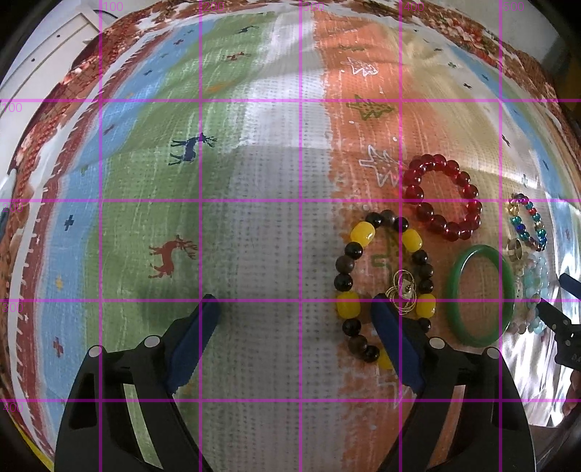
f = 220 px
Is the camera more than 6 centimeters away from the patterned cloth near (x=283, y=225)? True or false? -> true
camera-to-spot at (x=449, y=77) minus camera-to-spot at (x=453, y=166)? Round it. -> 6 centimeters
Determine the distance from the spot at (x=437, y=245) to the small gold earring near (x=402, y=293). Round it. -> 4 centimeters
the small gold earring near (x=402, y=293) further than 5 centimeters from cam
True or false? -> true
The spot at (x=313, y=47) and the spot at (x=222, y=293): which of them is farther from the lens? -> the spot at (x=313, y=47)
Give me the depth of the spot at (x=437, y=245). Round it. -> 13 centimeters
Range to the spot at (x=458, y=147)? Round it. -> 15 centimeters
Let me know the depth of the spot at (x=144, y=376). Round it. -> 5 centimeters
